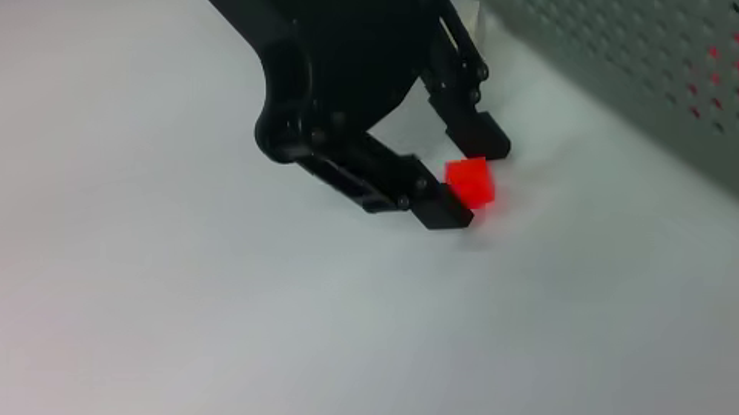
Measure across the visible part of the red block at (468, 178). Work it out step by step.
Actual span ≈ 2.0 cm
Endpoints: (462, 160), (479, 210)
Span in the image = √((479 - 462)² + (210 - 160)²) = 53 px
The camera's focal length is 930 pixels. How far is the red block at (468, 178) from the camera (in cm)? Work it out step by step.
Distance = focal length × actual span / span in the image = 930 × 2.0 / 53 = 35.1 cm
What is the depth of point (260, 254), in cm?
36.1
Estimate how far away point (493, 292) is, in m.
0.32
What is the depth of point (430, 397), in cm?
29.8
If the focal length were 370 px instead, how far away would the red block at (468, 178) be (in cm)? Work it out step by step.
Distance = focal length × actual span / span in the image = 370 × 2.0 / 53 = 14.0 cm
